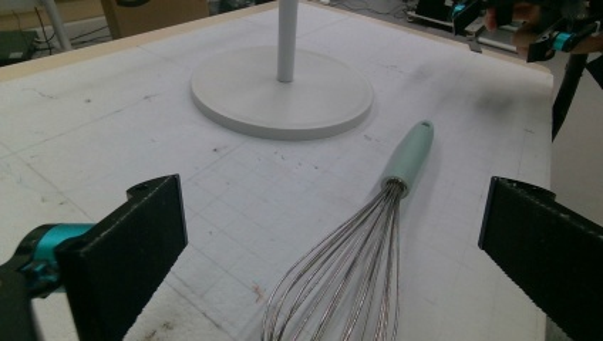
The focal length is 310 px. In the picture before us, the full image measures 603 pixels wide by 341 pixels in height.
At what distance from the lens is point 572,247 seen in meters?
0.066

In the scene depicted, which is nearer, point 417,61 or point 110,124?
point 110,124

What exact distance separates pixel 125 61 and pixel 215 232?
0.976ft

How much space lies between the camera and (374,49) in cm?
50.5

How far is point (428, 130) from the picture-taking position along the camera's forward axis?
0.292 meters

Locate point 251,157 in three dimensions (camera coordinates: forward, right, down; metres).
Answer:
(0.267, -0.044, -0.012)

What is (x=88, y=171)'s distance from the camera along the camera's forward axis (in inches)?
9.23

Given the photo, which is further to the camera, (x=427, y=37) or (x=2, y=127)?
(x=427, y=37)

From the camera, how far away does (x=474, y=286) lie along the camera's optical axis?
19.4cm

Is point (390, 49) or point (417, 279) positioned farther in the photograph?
point (390, 49)

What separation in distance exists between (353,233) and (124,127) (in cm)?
22.5

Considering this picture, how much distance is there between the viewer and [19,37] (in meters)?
1.870

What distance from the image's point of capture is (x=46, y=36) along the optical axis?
75.60 inches

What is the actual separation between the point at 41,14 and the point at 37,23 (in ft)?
0.244

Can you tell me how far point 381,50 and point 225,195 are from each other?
1.301 feet

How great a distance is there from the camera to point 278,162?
26.5cm

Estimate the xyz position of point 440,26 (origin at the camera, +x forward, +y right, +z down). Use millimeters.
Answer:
(2974, 1341, -1402)

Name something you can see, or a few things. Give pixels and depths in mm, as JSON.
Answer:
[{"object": "mint-green handle", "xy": [408, 155], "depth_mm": 251}]
